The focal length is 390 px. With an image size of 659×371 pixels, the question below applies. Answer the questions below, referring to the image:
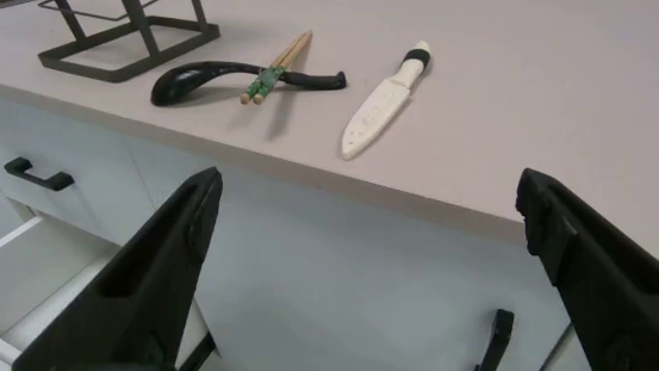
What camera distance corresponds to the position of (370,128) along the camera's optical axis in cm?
28.4

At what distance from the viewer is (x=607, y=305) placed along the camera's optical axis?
7.7 cm

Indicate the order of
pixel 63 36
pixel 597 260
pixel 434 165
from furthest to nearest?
pixel 63 36 > pixel 434 165 > pixel 597 260

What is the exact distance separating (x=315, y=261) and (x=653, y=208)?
0.812 ft

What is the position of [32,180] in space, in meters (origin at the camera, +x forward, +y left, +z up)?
(0.483, 0.363, 0.006)

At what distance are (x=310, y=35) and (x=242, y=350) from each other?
0.45 metres

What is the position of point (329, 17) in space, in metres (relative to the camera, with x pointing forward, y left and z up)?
(0.550, 0.001, 0.238)

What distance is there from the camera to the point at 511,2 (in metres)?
0.60

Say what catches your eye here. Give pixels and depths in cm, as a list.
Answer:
- spoon (192, 82): 32.4 cm

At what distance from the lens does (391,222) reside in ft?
0.91

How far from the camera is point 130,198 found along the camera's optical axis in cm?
44.1

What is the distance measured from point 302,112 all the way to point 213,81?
111 mm

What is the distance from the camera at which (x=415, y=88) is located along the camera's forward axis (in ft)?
1.15

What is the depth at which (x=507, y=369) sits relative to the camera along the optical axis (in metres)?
0.33

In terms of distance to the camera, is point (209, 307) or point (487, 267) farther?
point (209, 307)

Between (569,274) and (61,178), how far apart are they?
0.54m

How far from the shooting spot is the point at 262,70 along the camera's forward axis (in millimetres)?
339

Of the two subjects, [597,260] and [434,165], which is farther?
[434,165]
